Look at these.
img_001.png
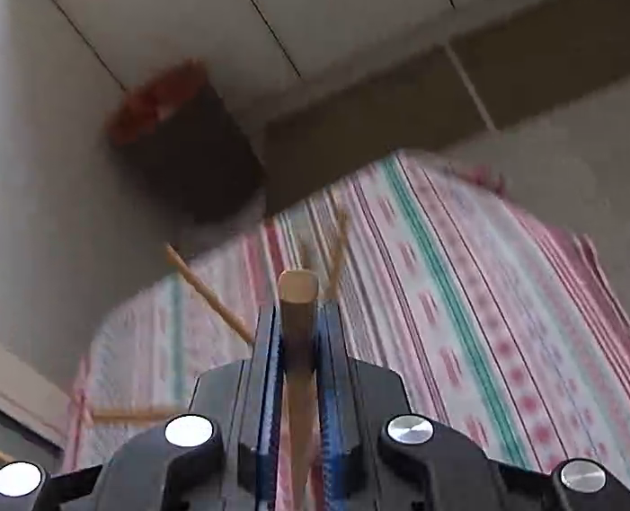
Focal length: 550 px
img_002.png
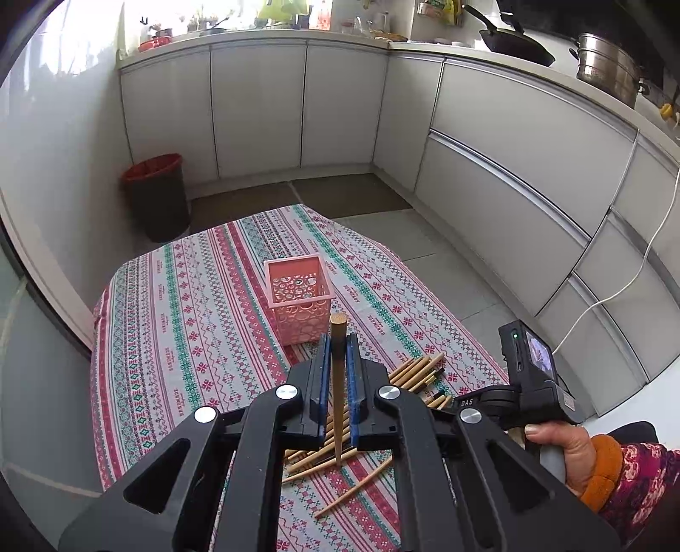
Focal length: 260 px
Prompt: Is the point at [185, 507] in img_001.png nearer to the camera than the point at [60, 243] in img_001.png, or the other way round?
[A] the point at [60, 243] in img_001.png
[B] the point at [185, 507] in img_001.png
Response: B

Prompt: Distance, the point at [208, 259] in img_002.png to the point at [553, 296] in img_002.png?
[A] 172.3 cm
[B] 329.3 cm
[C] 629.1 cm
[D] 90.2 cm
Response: D

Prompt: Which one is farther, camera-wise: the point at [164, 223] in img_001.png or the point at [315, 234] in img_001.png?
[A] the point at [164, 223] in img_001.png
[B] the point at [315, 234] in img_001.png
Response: A

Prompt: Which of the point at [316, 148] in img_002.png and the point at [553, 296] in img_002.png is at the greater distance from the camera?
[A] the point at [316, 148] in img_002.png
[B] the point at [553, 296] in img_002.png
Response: A

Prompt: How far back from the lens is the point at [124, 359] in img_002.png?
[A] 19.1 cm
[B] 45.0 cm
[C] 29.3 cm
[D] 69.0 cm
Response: C

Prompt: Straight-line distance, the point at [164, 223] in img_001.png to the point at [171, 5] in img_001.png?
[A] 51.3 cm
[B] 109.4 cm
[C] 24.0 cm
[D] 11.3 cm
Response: A

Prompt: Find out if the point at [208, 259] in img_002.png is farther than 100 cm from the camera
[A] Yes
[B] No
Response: B

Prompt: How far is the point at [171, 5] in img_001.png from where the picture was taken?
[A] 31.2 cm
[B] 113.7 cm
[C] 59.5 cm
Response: B

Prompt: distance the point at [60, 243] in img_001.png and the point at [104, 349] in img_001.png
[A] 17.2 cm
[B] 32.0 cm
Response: B

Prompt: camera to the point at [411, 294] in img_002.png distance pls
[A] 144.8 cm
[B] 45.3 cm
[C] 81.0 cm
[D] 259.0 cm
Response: B

